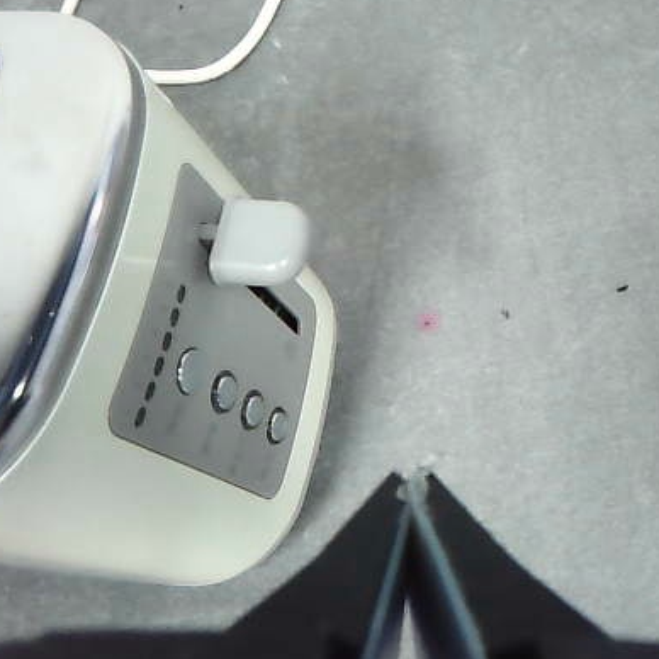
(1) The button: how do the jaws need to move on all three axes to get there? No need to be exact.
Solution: left: 5 centimetres, up: 2 centimetres, forward: 11 centimetres
